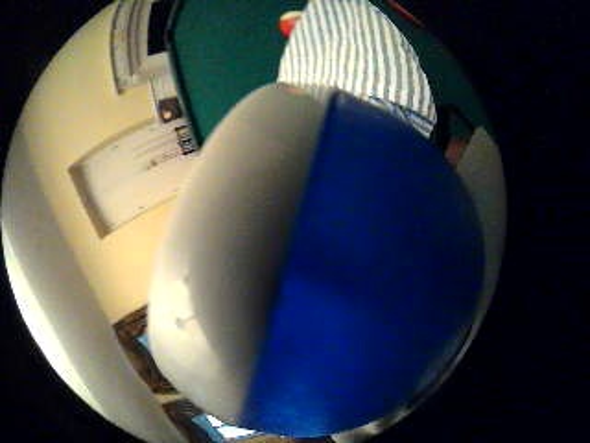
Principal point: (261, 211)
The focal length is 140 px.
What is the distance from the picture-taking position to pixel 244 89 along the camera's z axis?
28.7cm

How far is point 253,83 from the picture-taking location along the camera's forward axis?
257mm

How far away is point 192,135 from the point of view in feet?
2.328
